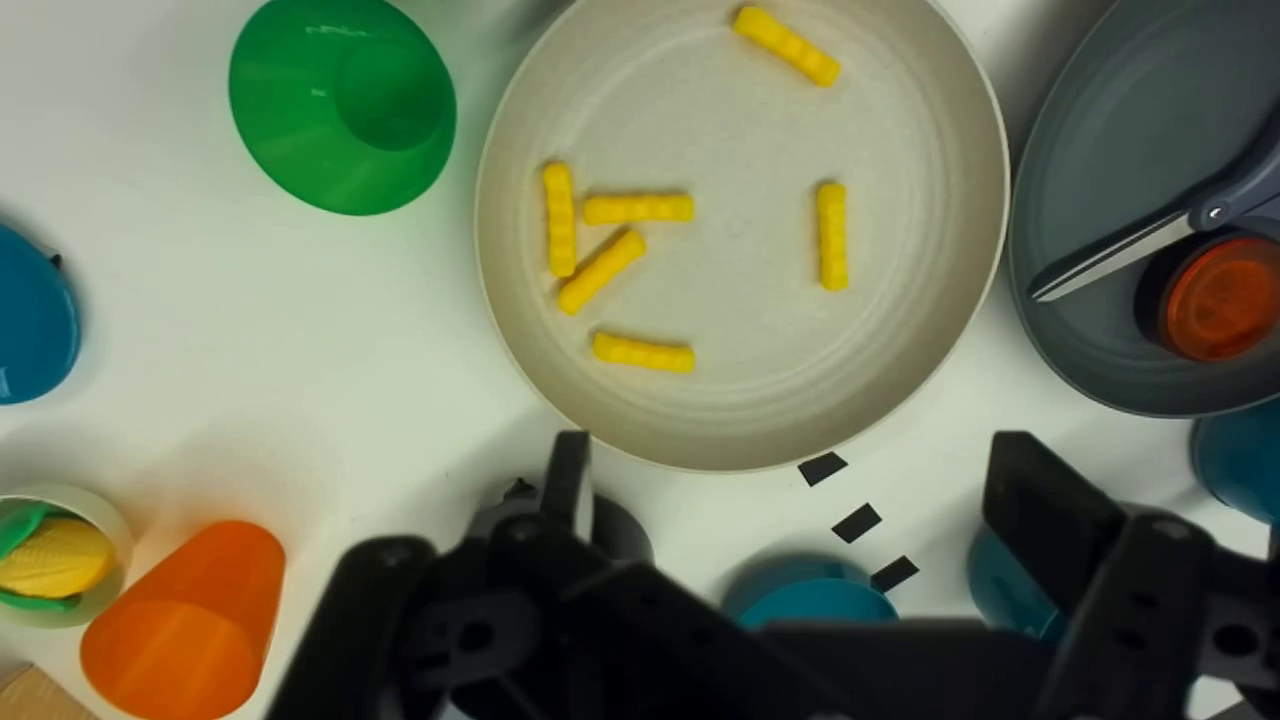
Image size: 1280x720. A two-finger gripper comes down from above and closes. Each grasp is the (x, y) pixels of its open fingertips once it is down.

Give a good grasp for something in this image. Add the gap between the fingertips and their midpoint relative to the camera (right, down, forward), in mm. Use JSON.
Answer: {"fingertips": [[796, 249], [864, 254]], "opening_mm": 36, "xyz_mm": [96, -56, 375]}

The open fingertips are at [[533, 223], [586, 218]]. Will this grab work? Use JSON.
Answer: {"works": true}

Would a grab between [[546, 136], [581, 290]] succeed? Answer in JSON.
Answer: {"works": false, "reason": "blocked"}

